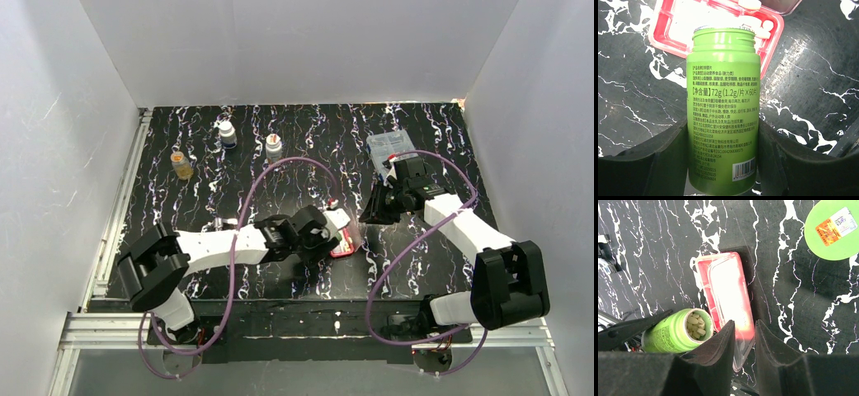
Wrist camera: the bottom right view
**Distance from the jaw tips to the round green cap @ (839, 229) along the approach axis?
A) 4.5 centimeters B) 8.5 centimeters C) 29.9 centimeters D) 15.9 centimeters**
A) 4.5 centimeters

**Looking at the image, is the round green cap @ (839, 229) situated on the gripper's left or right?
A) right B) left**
A) right

